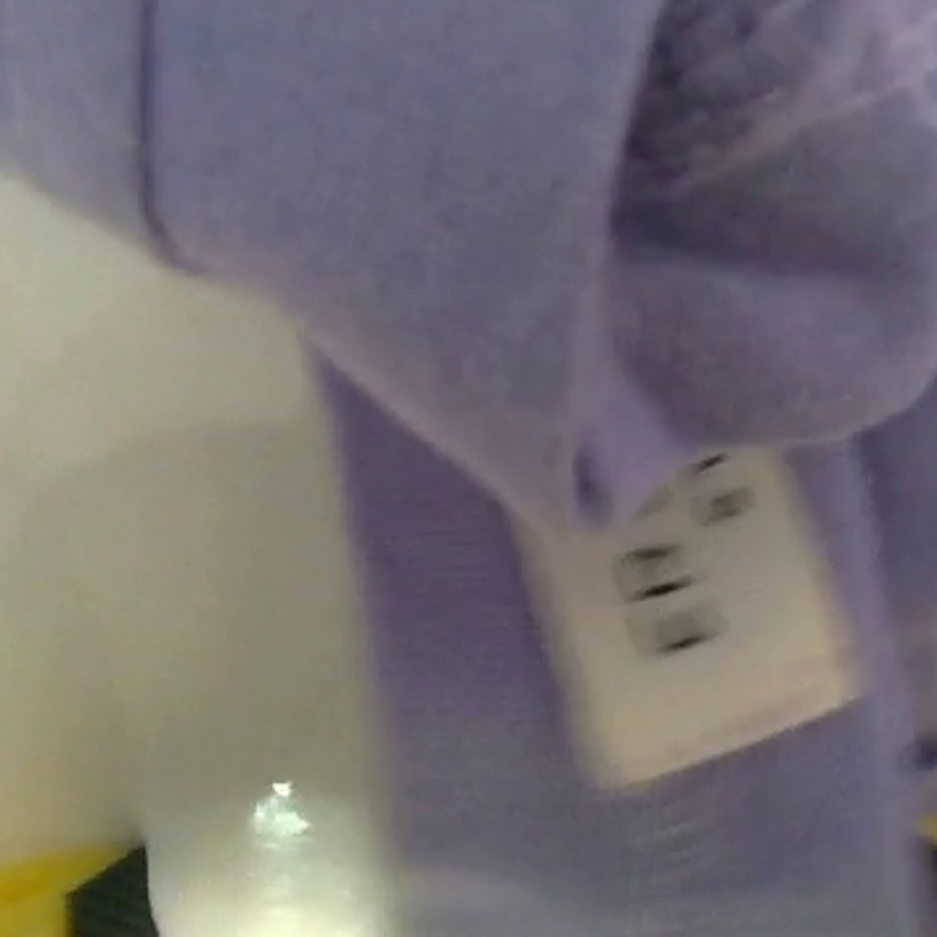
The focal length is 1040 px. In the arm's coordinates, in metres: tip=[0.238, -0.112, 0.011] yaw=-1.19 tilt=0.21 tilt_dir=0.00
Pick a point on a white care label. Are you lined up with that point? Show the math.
White care label: pixel (700, 618)
Going straight down, the gripper lands at: (505, 870)
Error right in the image ≈ 0.014 m
Error up in the image ≈ 0.028 m
Image right, in the arm's axes = (cos(yaw), sin(yaw)) = (cos(-1.19), sin(-1.19)) = (0.372, -0.928)
Image up, in the arm's axes = (-sin(yaw), cos(yaw)) = (0.928, 0.372)
Move = error right · image right + error up · image up = 0.014 · (0.372, -0.928) + 0.028 · (0.928, 0.372) = (0.031, -0.003) m
Target = tip + move = (0.238, -0.112) + (0.031, -0.003) = (0.269, -0.115) m
Distance to move = √(0.031² + (-0.003)²) = 0.031 m
Lined up (within 0.02 m)? 0.031 ≥ 0.02, so no
